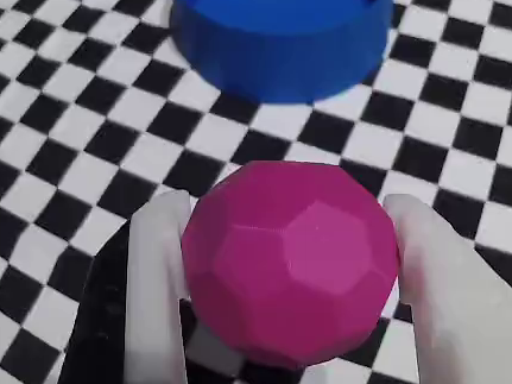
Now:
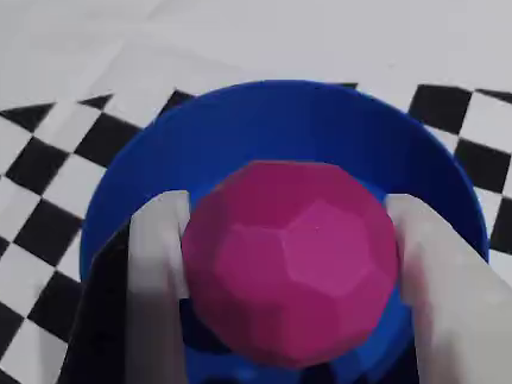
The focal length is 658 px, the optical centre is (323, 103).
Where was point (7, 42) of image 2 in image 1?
out of view
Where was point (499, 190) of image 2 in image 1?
out of view
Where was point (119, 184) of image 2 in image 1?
out of view
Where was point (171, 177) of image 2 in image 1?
out of view
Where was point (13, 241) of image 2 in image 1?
[109, 11]
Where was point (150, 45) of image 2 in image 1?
out of view
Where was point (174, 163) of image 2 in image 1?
out of view
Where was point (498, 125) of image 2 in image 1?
out of view
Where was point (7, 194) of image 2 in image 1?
out of view
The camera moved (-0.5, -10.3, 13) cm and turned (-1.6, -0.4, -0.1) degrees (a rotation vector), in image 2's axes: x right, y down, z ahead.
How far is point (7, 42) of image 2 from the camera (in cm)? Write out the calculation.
Match in image 1: out of view, so can't triangulate
Depth by eye ≈ 25.0 cm
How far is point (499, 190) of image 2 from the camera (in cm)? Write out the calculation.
Match in image 1: out of view, so can't triangulate
Depth by eye ≈ 20.6 cm
